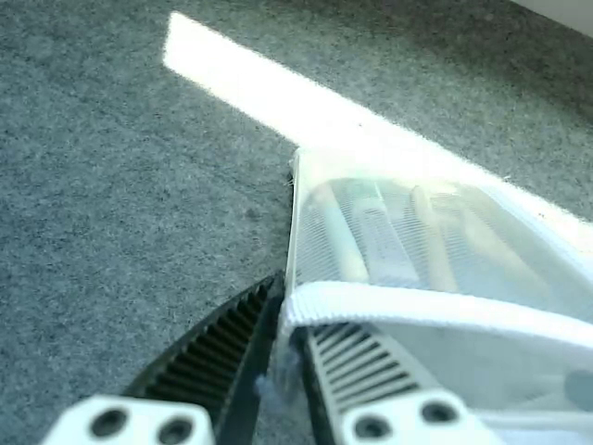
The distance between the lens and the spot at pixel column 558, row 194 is 31 cm.
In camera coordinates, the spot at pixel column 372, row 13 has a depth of 36 cm.
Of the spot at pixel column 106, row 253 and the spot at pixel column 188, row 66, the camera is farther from the spot at pixel column 188, row 66.
